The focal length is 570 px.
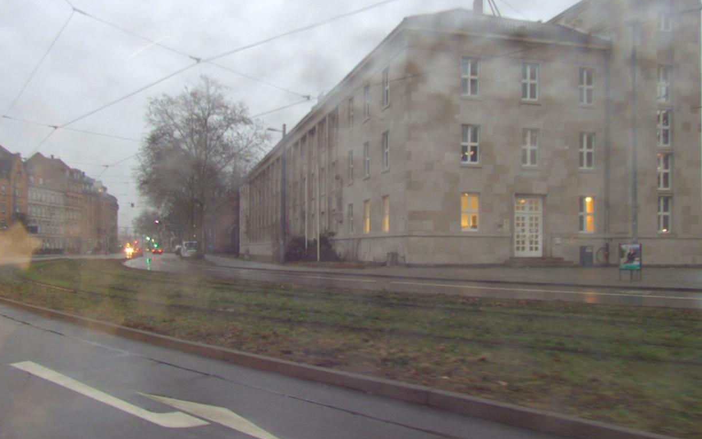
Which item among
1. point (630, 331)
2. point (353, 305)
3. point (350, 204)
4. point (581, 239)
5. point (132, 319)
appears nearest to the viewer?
point (630, 331)

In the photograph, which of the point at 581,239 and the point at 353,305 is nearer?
the point at 353,305

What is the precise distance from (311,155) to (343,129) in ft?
35.2

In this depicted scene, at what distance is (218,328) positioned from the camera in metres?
9.27

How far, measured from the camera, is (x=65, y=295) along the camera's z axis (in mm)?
15815

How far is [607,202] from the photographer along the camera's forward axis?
1309 inches

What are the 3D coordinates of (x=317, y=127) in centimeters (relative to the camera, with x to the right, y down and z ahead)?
(-283, -745, 4770)

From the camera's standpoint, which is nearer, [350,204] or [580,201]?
[580,201]

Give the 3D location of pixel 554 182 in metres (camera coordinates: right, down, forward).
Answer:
(11.08, -1.95, 32.27)

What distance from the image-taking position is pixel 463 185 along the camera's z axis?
30616 millimetres

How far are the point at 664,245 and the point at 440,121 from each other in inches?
552

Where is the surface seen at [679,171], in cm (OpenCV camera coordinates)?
(1798, -256, 3301)

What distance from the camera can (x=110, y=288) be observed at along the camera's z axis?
19063mm

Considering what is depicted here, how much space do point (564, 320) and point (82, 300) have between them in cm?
1137

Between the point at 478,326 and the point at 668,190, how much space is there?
90.8ft

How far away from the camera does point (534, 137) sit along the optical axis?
34.1 m

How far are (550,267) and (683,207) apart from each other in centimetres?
903

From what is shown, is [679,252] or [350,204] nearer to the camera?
[679,252]

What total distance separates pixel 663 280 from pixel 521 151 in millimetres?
13027

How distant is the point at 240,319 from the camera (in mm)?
10651

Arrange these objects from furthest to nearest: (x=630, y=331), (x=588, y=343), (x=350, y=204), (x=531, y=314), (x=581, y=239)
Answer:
(x=350, y=204)
(x=581, y=239)
(x=531, y=314)
(x=630, y=331)
(x=588, y=343)

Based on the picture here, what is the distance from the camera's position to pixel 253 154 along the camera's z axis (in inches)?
2289

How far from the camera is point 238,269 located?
35.2 m
